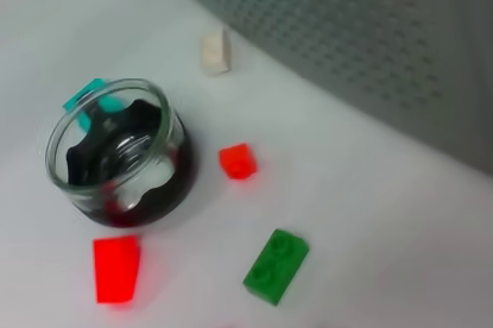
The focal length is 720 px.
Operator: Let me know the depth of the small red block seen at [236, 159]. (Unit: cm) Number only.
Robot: 37.9
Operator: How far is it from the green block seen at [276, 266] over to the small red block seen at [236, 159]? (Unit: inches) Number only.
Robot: 2.5
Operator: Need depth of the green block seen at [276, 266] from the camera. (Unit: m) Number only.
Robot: 0.336
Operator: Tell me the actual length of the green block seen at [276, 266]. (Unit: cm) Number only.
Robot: 3.3
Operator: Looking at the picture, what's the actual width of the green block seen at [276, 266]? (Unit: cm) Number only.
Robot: 1.8
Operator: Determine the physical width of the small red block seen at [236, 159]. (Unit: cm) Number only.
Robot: 1.8
